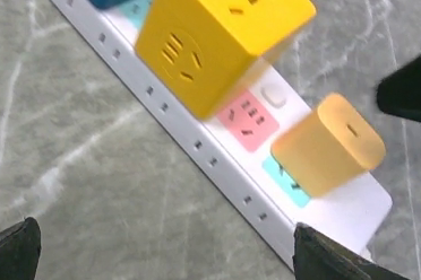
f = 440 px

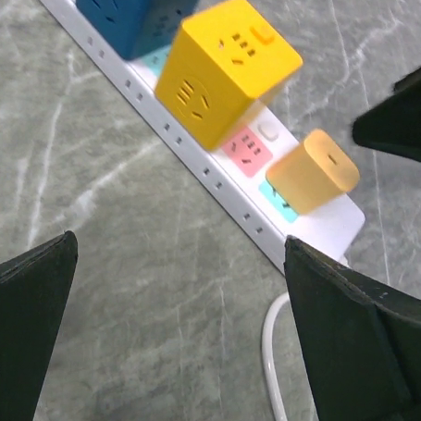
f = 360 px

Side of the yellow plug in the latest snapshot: right.
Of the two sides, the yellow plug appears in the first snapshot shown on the right.
